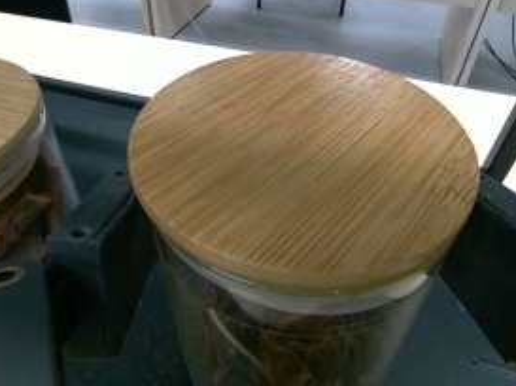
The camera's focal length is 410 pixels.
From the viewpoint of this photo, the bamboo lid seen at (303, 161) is 6 cm away.
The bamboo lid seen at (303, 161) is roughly 5 cm across.
